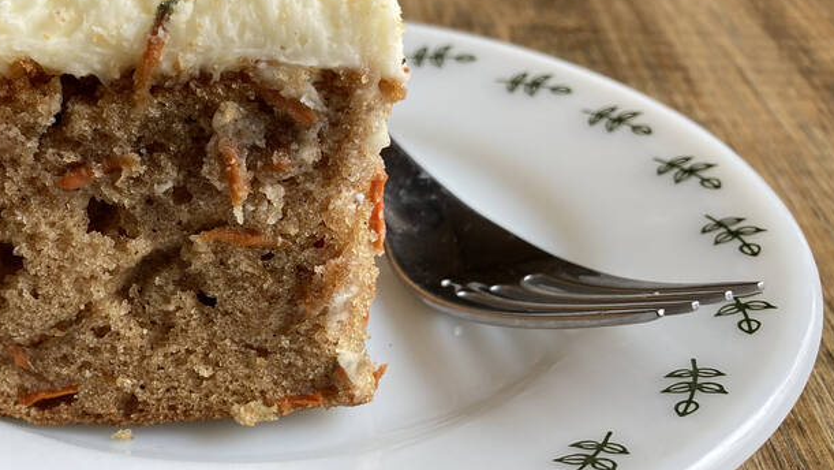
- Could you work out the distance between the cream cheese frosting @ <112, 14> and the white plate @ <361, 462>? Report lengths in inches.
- 2.7 inches
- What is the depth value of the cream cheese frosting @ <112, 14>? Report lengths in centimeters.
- 23.7 centimeters
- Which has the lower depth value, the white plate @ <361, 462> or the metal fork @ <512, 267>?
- the white plate
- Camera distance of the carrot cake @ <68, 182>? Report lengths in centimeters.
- 24.7 centimeters
